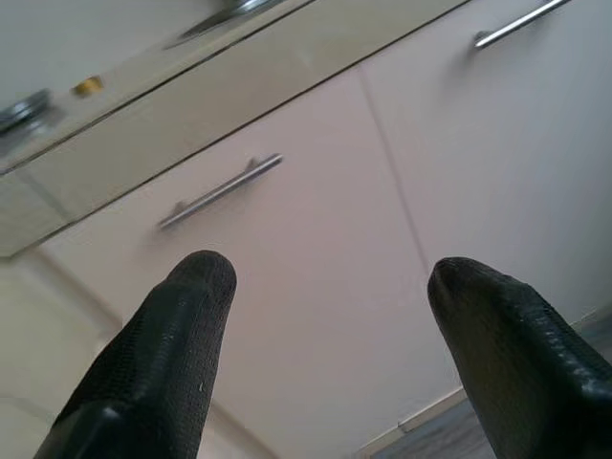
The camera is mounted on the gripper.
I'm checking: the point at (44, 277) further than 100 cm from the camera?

no

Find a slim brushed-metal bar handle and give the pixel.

(221, 189)

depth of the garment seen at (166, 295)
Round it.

I can't tell, because I don't see any garment.

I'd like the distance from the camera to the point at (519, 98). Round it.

51 cm or so.

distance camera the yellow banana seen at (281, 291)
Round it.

I don't see a yellow banana.

